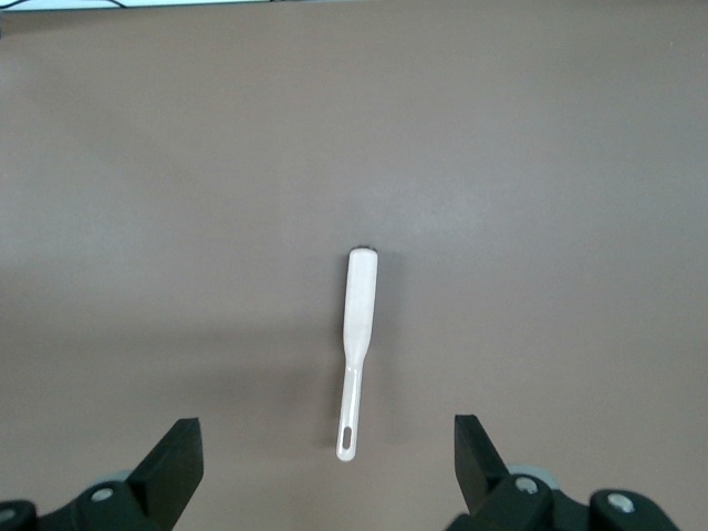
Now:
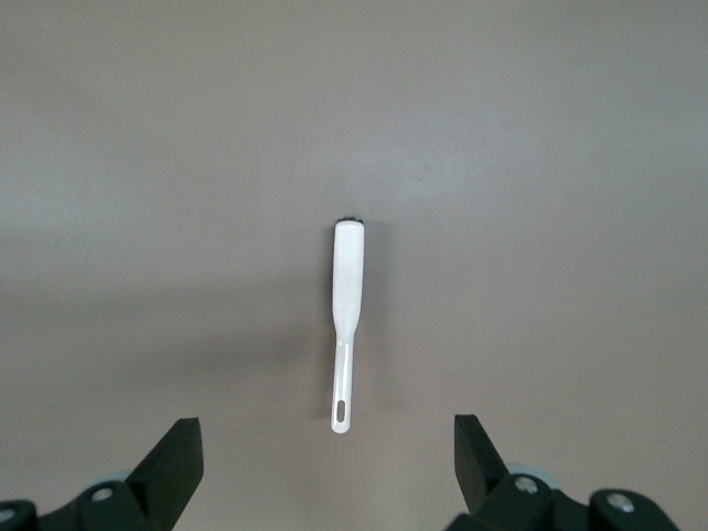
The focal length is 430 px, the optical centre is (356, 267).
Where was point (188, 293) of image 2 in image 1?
[204, 314]
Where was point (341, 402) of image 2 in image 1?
[347, 428]
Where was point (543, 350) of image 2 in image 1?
[553, 386]
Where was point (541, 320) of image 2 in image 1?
[551, 355]
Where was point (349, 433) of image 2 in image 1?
[354, 461]
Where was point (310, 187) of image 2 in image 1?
[327, 216]
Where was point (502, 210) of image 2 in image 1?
[513, 245]
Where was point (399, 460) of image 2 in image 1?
[405, 495]
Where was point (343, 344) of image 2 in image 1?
[352, 369]
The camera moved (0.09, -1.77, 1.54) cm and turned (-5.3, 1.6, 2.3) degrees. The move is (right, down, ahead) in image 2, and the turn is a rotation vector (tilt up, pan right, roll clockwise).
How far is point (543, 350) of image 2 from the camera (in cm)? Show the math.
Same point in image 1: (553, 386)
Lens distortion: small
Without the rotation = (553, 386) rotated by (5.3, -1.6, -2.3) degrees = (539, 336)
Parallax in y = 336 - 350 = -14 px
Pixels from centre = 336 - 267 = 69 px
Depth = (focal length × move down - pixels from centre × move ahead) / parallax = (430 × (-1.77) - 69 × 1.54) / (-14) = (-761.1 - 106.26) / (-14) = -867.36 / (-14) = 62.0 cm
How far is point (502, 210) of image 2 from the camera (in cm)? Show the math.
Same point in image 1: (513, 245)
Lens distortion: small
Without the rotation = (513, 245) rotated by (5.3, -1.6, -2.3) degrees = (499, 199)
Parallax in y = 199 - 210 = -11 px
Pixels from centre = 199 - 267 = -68 px
Depth = (focal length × move down - pixels from centre × move ahead) / parallax = (430 × (-1.77) - (-68) × 1.54) / (-11) = (-761.1 - (-104.72)) / (-11) = -656.38 / (-11) = 59.7 cm
